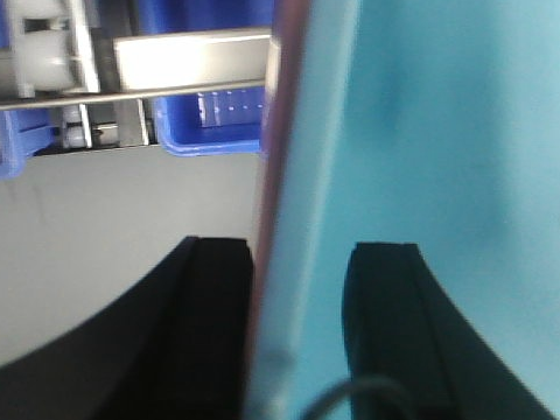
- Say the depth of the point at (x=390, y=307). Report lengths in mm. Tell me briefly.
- About 90mm.
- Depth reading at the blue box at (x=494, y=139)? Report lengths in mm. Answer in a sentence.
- That's 172mm.
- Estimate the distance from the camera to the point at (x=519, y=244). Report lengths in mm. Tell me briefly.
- Somewhere near 180mm.
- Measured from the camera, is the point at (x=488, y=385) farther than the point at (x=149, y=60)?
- No.
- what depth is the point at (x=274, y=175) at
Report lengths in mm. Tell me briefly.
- Roughly 86mm from the viewpoint.
